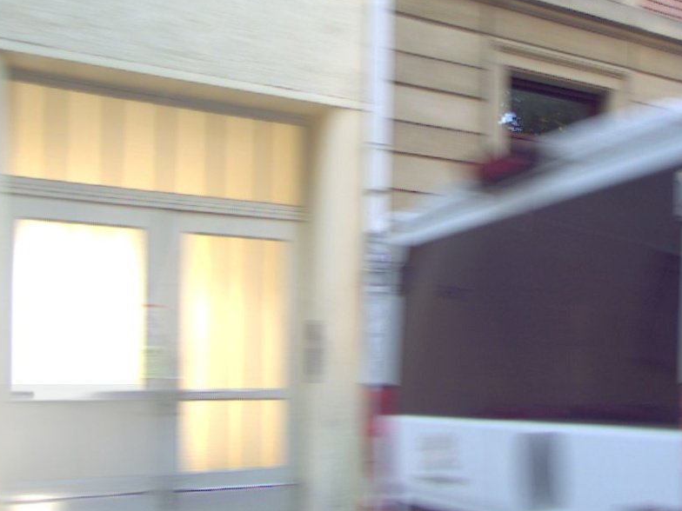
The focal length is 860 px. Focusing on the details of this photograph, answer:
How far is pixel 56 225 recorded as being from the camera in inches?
232

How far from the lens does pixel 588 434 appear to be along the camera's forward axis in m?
2.27

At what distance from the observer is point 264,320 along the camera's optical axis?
741cm

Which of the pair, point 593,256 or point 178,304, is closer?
point 593,256

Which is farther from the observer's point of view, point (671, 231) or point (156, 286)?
point (156, 286)

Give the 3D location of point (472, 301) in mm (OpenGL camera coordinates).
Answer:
(447, -152, -2865)

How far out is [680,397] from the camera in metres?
2.02

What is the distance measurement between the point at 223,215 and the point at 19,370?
67.3 inches

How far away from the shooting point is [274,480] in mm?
6350

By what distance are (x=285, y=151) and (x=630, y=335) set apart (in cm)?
524

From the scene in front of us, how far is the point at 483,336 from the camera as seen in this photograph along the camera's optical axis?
2921 millimetres

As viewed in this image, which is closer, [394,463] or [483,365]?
[483,365]

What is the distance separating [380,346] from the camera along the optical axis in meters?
3.56

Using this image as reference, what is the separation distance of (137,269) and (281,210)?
1.15 meters

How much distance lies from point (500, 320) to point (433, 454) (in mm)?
581

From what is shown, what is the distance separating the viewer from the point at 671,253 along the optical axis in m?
2.01

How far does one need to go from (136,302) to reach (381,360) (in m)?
2.95

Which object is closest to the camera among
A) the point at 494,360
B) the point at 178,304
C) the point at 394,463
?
the point at 494,360

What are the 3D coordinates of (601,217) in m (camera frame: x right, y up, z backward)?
(0.72, 0.10, -2.35)

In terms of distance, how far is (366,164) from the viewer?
628 centimetres

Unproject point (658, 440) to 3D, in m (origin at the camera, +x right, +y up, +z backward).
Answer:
(0.79, -0.44, -2.04)

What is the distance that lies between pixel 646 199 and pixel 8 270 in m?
4.56

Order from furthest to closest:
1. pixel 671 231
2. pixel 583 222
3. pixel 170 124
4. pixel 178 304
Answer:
pixel 170 124, pixel 178 304, pixel 583 222, pixel 671 231
